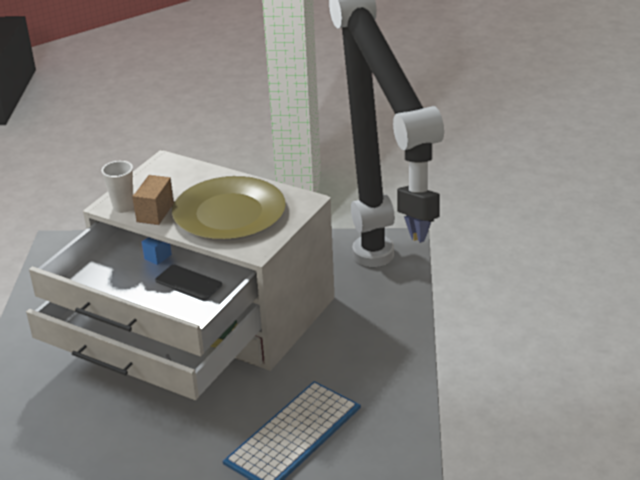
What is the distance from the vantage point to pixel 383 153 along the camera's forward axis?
4.950 meters

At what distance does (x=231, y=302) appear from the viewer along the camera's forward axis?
238.9cm

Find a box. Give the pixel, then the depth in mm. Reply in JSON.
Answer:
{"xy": [153, 199], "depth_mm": 2523}

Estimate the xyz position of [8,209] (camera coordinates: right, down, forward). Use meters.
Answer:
(-1.284, -0.126, 4.704)

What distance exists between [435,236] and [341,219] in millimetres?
388

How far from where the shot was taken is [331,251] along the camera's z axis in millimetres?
2710

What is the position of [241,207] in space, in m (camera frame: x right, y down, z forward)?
(-0.179, -0.074, 2.602)

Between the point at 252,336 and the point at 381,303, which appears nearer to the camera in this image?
the point at 252,336

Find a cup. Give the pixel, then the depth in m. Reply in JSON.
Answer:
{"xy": [119, 185], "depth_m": 2.559}

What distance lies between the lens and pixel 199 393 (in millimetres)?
2370

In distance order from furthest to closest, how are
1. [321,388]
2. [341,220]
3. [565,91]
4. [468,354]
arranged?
[565,91], [341,220], [468,354], [321,388]

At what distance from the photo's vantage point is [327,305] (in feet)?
9.091

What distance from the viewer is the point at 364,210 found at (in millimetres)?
2811

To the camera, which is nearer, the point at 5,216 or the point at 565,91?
the point at 5,216

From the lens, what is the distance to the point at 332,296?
9.132 feet

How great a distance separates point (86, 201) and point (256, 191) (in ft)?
7.356

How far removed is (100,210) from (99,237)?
6.9 centimetres

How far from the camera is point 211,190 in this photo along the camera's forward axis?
2.655 m

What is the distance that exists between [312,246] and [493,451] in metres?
1.210
